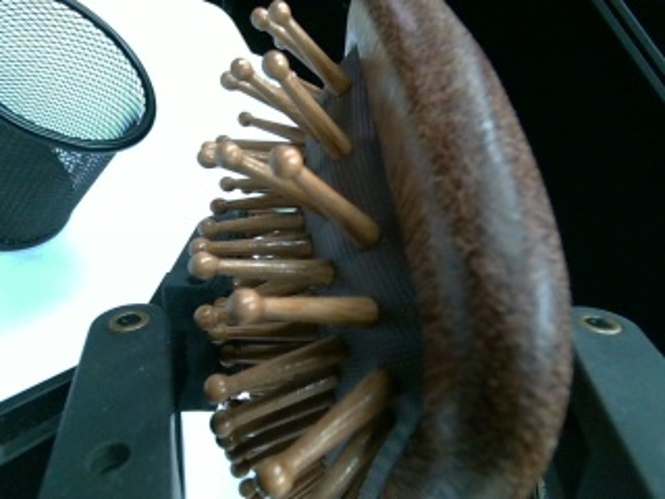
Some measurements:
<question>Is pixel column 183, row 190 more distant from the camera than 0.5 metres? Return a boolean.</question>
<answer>False</answer>
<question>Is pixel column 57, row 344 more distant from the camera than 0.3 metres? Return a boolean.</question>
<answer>False</answer>
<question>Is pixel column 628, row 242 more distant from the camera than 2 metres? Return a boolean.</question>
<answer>False</answer>
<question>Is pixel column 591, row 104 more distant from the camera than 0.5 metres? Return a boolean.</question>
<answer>True</answer>
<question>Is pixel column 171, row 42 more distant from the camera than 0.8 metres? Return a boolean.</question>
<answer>False</answer>
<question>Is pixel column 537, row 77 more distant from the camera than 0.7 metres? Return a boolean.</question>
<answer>True</answer>
